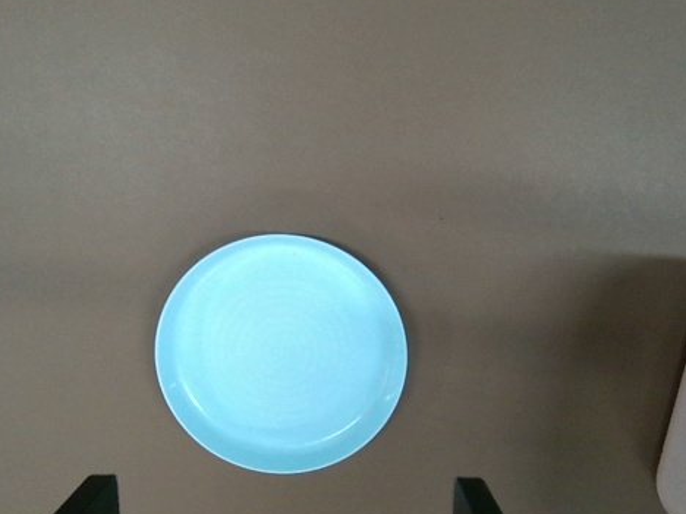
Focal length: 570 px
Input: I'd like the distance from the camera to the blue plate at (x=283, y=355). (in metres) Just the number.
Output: 0.430
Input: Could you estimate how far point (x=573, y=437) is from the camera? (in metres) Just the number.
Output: 0.452
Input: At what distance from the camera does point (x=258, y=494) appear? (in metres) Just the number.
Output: 0.452
